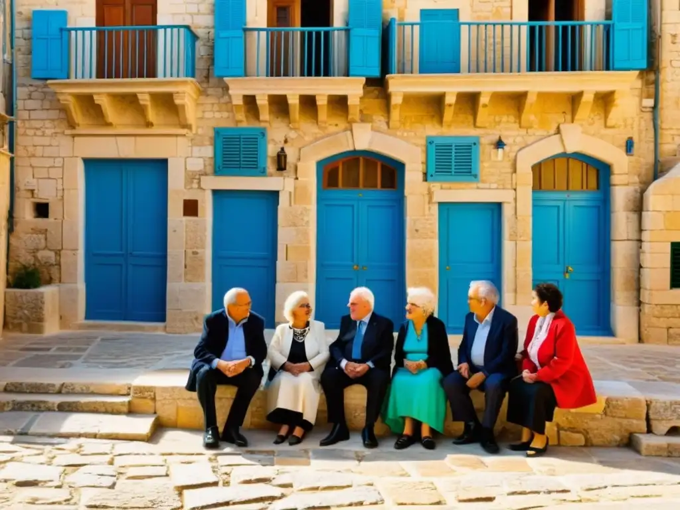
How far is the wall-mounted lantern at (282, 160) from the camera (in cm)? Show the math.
Edge pixels: (282, 146), (282, 171)
Physical size: about 35.2 cm
Size in the image = 171 - 146 = 25 px
Focal length: about 640 px
Distance from the camera = focal length * physical size / size in the image = 640 * 35.2 / 25 = 901.1 cm
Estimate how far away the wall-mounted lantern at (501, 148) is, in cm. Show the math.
Edge pixels: (500, 135), (500, 160)
Physical size: about 35.1 cm
Size in the image = 160 - 135 = 25 px
Distance from the camera = focal length * physical size / size in the image = 640 * 35.1 / 25 = 898.6 cm
